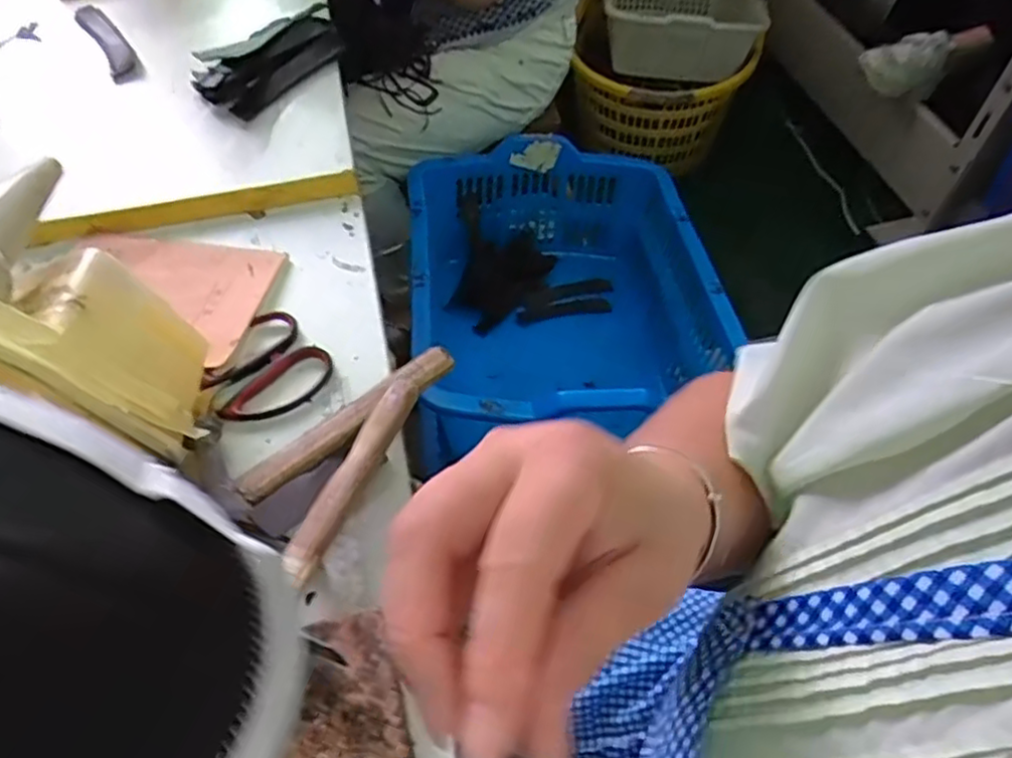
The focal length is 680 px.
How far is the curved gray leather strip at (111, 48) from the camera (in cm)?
79.2
